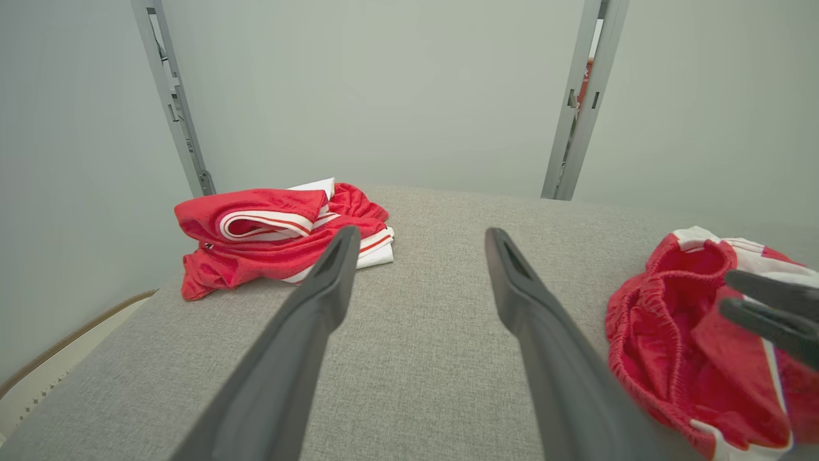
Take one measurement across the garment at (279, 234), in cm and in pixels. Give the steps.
True size ≈ 20.8 cm
Endpoints: (198, 247), (387, 217)
Size in the image = √((387 − 198)² + (247 − 217)²) = 191 px
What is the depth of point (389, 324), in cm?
26.0
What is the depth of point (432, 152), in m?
0.78
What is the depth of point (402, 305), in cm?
27.8
